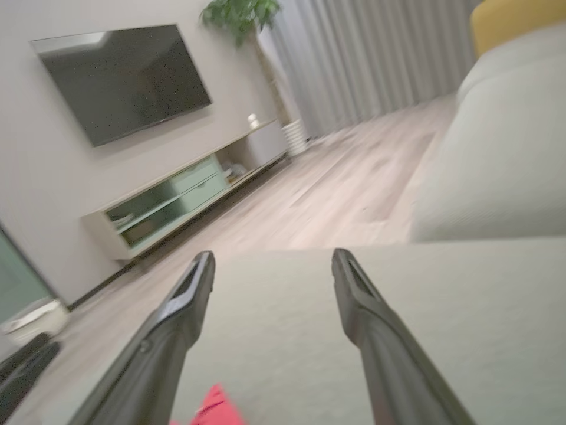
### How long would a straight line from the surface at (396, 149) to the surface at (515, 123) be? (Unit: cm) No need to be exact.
152cm.

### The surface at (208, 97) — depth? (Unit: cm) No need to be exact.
274cm.

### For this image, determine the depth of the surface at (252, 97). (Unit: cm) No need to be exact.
329cm.

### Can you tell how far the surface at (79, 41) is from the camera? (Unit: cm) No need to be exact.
198cm.

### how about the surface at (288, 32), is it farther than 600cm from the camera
No.

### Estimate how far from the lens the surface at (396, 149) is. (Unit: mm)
2078mm.

